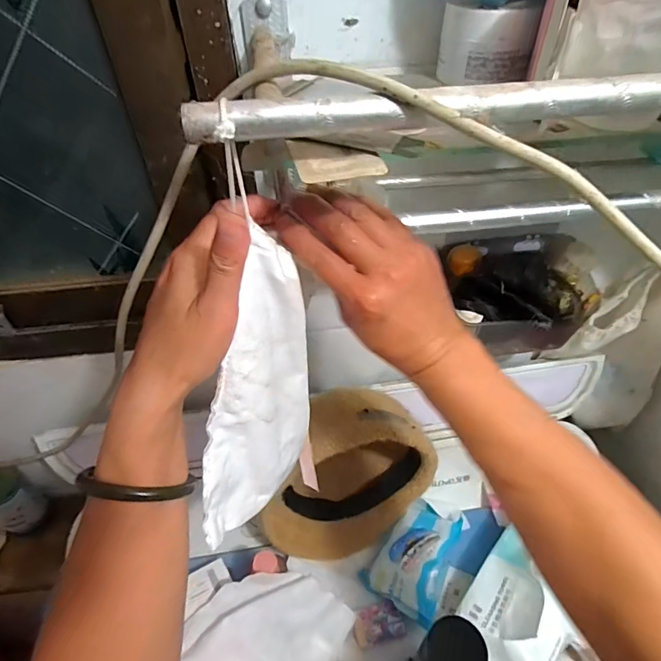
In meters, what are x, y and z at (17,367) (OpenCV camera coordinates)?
(-0.407, 0.048, 0.549)

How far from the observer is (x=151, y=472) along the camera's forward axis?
0.831ft

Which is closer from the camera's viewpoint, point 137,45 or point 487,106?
point 487,106

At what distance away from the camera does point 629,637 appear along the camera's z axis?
208 millimetres

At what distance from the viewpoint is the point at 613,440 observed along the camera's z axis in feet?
2.367

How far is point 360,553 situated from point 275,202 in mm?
493

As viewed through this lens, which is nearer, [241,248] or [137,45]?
[241,248]

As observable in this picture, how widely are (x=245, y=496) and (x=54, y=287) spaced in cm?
34.1

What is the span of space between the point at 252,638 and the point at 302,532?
0.130 metres

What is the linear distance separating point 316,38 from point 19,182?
0.316 metres

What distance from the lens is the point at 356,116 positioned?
21.5 centimetres

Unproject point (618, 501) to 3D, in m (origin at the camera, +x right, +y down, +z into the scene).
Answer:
(0.158, 0.094, 0.232)

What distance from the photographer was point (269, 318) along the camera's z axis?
0.296 metres

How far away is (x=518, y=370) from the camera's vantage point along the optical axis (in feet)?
2.164

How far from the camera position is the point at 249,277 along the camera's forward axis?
26.1cm

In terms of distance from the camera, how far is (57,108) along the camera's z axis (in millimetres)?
388

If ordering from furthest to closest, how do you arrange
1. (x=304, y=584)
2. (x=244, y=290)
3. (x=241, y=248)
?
(x=304, y=584) > (x=244, y=290) > (x=241, y=248)

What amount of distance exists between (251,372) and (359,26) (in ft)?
0.966

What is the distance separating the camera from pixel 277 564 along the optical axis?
0.510m

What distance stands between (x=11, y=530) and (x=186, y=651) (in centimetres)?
39.8

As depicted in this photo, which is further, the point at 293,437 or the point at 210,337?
the point at 293,437

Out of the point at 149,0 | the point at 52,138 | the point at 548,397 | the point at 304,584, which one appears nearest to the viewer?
the point at 149,0

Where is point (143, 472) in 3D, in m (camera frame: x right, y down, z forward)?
(-0.110, 0.084, 0.249)
